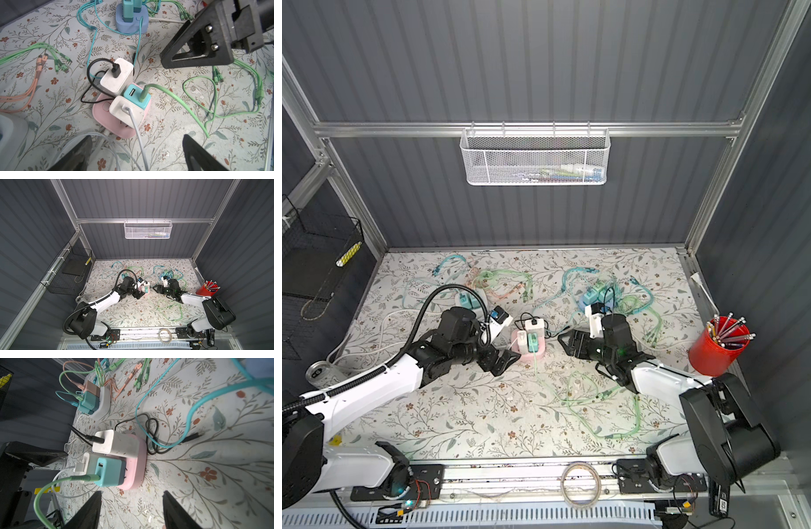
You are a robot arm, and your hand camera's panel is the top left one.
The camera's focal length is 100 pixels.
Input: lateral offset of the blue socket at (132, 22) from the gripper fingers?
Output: 1.0 cm to the left
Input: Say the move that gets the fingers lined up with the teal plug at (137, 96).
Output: 0.2 cm to the right, 0.6 cm up
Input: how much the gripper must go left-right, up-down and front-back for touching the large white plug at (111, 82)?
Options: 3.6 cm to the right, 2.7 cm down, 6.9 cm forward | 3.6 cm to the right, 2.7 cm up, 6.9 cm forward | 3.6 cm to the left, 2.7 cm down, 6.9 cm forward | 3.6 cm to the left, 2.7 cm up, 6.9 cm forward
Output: 3.6 cm to the left, 2.7 cm up, 6.9 cm forward
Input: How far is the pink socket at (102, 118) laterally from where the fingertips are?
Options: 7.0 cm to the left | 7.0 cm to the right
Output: 7.0 cm to the left
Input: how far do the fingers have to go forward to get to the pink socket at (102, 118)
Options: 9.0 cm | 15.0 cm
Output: 9.0 cm
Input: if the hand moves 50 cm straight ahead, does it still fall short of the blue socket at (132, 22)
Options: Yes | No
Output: No
